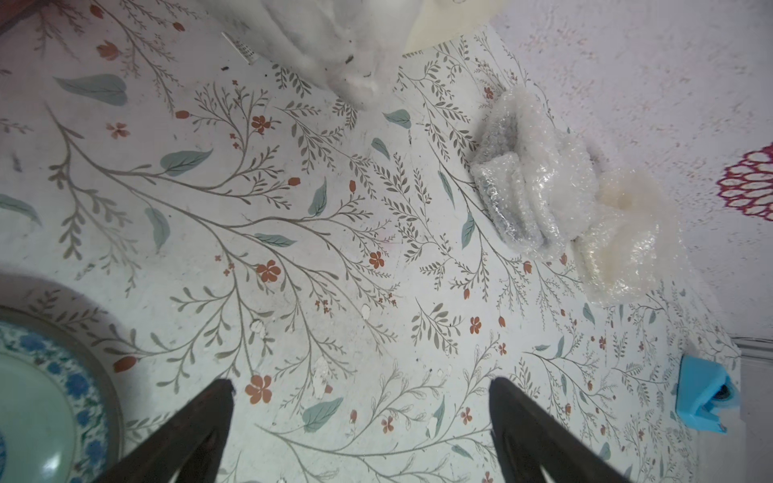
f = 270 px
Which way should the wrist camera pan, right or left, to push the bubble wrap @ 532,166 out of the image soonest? Left
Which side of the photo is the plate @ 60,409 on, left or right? Left
